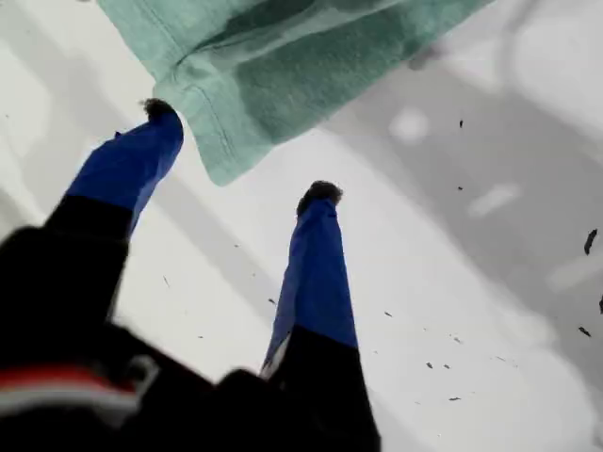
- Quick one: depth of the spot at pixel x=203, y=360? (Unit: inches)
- ~13.8 in
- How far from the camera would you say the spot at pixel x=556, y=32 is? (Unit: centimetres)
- ~13.5 cm
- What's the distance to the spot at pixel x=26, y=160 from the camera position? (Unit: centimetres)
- ~28.9 cm
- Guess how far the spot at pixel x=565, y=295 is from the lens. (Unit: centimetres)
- ~18.6 cm
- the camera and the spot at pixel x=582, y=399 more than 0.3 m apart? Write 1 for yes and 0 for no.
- 0
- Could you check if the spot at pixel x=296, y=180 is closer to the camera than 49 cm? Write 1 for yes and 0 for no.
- 1
